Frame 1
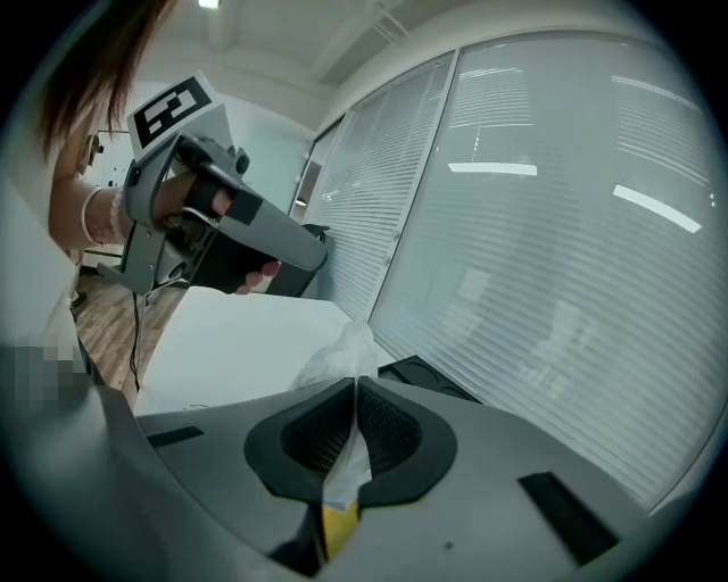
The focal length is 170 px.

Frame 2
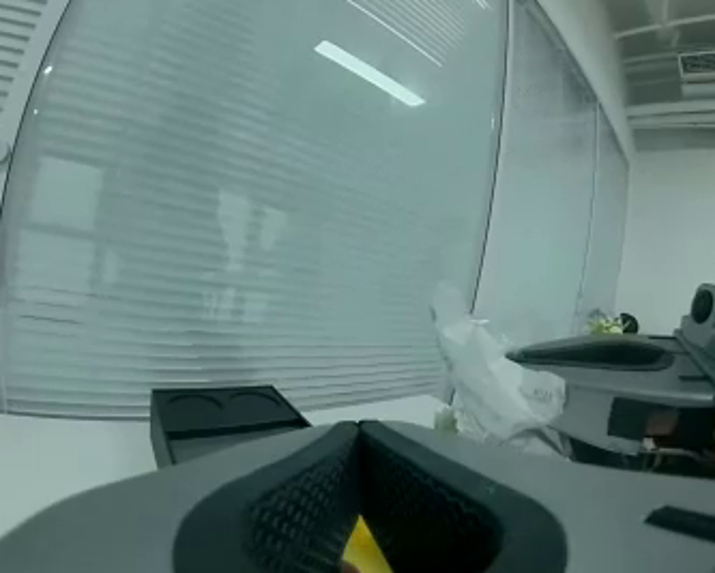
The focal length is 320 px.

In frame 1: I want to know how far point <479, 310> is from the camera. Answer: Measured from the camera, point <479, 310> is 36.8 centimeters away.
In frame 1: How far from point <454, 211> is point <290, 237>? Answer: The distance separating point <290, 237> and point <454, 211> is roughly 49.8 centimeters.
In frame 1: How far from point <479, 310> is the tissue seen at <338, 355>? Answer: Straight-line distance, the tissue seen at <338, 355> to point <479, 310>: 38.9 centimeters.
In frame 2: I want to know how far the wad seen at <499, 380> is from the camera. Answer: In camera coordinates, the wad seen at <499, 380> has a depth of 13.5 centimeters.
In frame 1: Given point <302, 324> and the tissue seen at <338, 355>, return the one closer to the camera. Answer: Comparing how far point <302, 324> and the tissue seen at <338, 355> are from the camera, the nearer is the tissue seen at <338, 355>.
